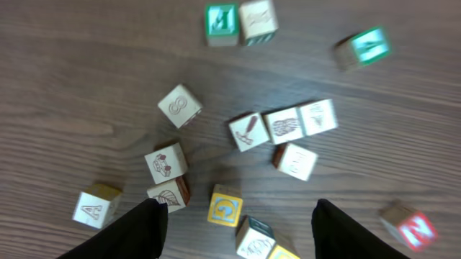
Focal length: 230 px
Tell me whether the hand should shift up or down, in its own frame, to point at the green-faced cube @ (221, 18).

up

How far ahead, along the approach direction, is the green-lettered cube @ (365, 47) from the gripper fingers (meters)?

0.163m

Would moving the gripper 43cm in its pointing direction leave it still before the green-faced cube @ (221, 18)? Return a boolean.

false

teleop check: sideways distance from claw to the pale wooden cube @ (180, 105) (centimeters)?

left by 4.8cm

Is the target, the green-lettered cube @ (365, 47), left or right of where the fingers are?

right

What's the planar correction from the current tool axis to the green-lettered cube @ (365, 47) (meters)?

right by 0.129m, then up by 0.045m

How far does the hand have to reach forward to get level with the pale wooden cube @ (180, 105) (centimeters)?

14.0cm

